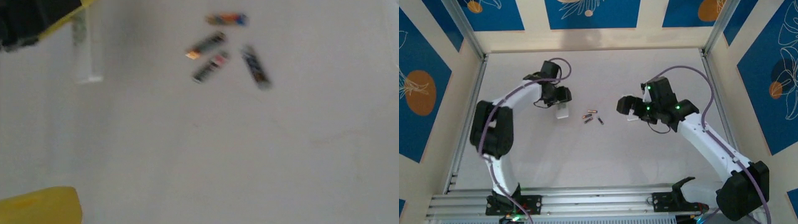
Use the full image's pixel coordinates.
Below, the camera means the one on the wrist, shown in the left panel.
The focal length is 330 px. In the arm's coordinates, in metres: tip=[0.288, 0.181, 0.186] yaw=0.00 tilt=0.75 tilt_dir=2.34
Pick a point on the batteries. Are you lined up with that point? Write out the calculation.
Batteries: pixel (214, 41)
Going straight down, the gripper lands at: (374, 142)
Error right in the picture ≈ -0.144 m
Error up in the picture ≈ 0.086 m
Picture right, in the arm's axes = (cos(yaw), sin(yaw)) = (cos(0.00), sin(0.00)) = (1.000, 0.000)
Picture up, in the arm's axes = (-sin(yaw), cos(yaw)) = (0.000, 1.000)
Move = error right · picture right + error up · picture up = -0.144 · (1.000, 0.000) + 0.086 · (0.000, 1.000) = (-0.144, 0.086) m
Target = tip + move = (0.288, 0.181) + (-0.144, 0.086) = (0.144, 0.267) m
Distance to move = √((-0.144)² + 0.086²) = 0.168 m
Lined up (within 0.02 m)? 0.168 ≥ 0.02, so no
